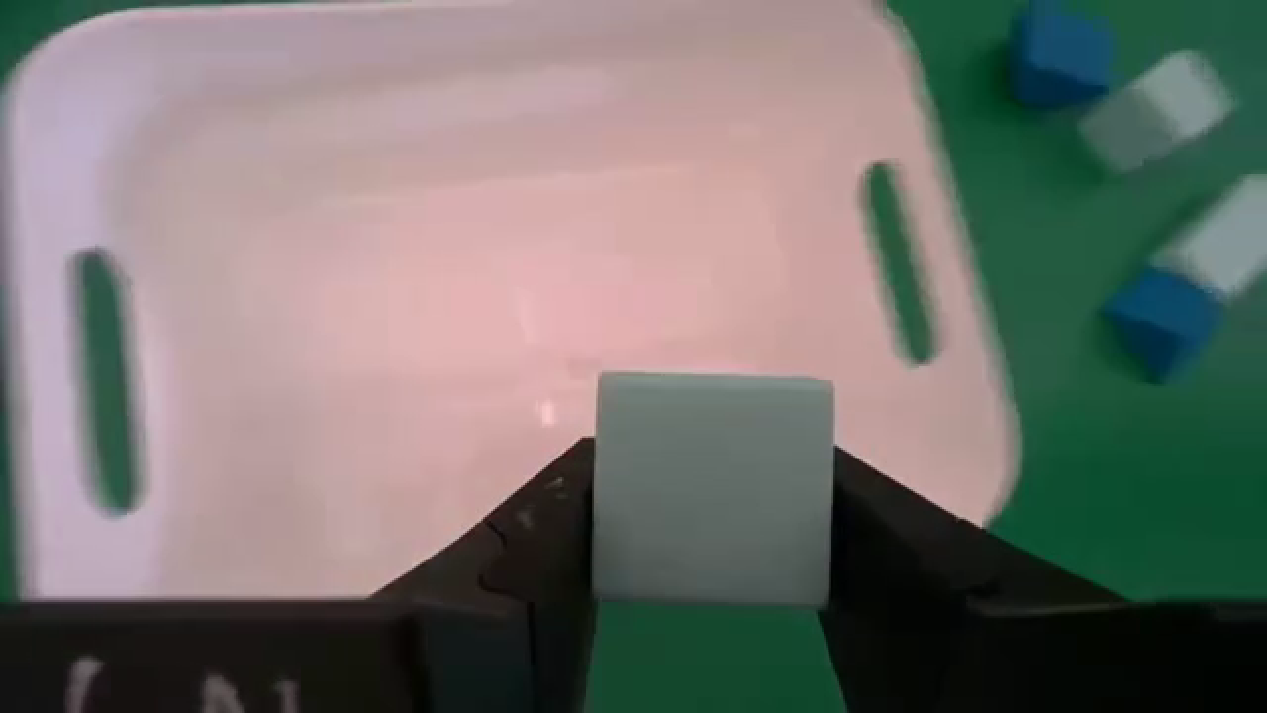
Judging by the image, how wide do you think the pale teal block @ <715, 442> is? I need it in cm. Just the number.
3.1

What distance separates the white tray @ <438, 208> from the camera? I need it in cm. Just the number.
21.8

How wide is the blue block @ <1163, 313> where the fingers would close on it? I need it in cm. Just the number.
3.4

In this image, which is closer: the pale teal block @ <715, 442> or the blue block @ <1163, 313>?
pale teal block

